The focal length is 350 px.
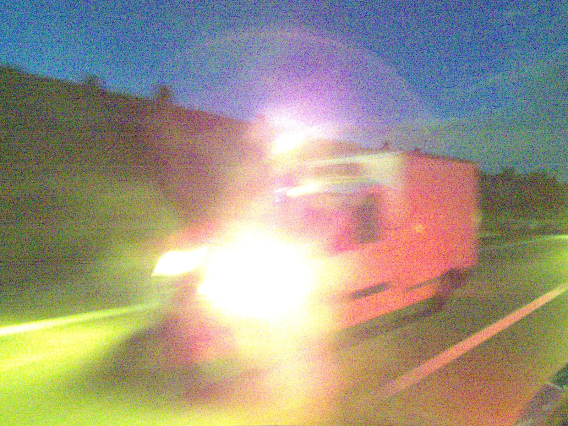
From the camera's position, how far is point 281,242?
408cm

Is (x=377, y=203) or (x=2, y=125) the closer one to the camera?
(x=377, y=203)

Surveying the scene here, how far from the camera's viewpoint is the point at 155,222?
47.2 feet

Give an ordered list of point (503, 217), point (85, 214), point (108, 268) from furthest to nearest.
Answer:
1. point (503, 217)
2. point (85, 214)
3. point (108, 268)

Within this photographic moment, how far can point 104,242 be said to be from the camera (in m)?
12.0

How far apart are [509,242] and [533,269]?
981 cm

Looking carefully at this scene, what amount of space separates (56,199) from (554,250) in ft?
62.7

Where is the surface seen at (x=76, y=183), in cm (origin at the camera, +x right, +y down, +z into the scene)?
(-833, -114, 1390)

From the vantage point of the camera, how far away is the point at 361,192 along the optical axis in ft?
14.8

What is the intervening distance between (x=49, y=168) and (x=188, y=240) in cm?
668

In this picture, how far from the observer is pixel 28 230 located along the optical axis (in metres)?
11.3

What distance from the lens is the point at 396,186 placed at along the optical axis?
4.83 metres

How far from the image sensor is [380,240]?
4.02 meters

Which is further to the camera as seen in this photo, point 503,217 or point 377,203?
point 503,217

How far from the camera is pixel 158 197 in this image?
52.0ft

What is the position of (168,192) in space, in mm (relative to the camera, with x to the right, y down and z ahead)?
(-5347, -924, 16082)

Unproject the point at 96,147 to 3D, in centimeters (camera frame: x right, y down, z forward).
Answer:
(-901, -305, 1665)

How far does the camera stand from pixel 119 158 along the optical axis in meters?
17.2

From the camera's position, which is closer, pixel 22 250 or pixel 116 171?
pixel 22 250

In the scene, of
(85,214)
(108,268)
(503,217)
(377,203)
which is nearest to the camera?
(377,203)

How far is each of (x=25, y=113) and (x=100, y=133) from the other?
11.4 ft

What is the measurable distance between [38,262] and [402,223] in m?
9.76

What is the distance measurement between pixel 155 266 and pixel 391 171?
6512mm
